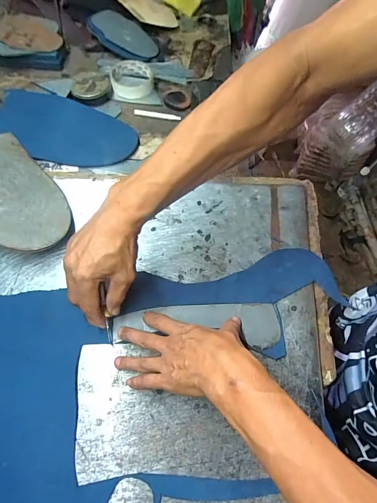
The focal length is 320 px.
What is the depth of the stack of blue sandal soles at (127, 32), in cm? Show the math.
Edges: (90, 15), (155, 58)
Physical span: about 17.2 cm
Apparent span = sqrt((155 - 90)^2 + (58 - 15)^2) = 78 px
Distance from the camera = focal length * physical span / apparent span = 320 * 17.2 / 78 = 70.6 cm
